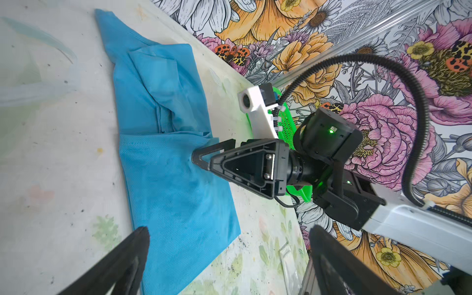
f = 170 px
The fingertips would draw level with the blue cloth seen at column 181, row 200 after a forward move of 0.112 metres.
For alignment with the blue cloth, the direction of travel is left.
